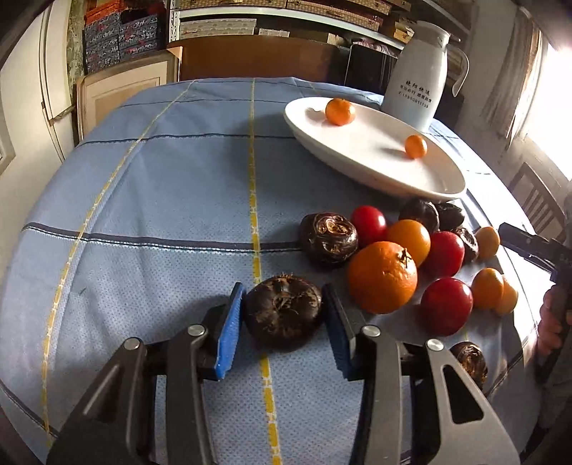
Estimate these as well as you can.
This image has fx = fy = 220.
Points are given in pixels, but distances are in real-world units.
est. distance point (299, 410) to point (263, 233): 120mm.
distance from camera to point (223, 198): 177mm.
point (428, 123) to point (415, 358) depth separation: 343mm.
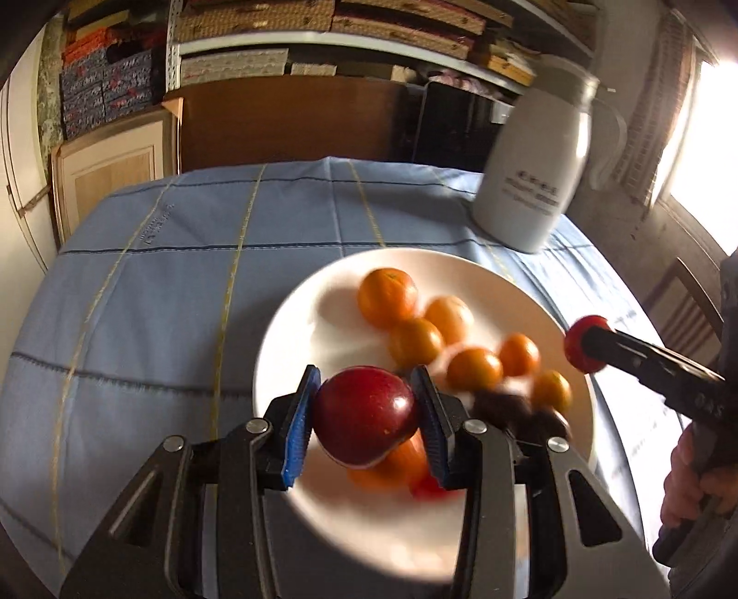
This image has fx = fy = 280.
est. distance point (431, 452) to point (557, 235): 518mm.
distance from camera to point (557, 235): 432mm.
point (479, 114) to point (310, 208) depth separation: 507mm.
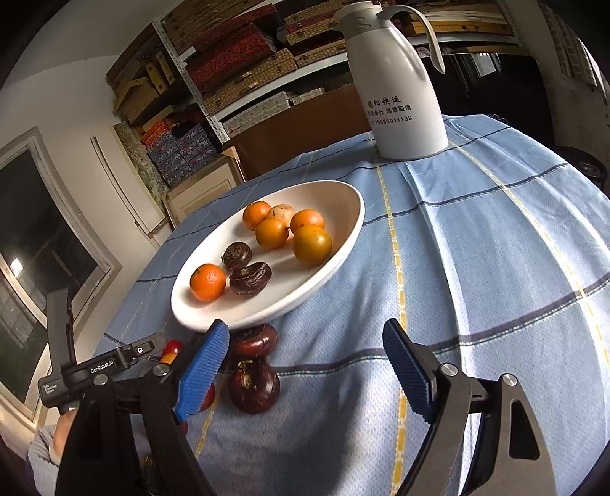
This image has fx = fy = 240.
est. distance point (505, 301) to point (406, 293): 81mm.
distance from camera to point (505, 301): 120mm.
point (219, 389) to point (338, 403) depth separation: 45mm.
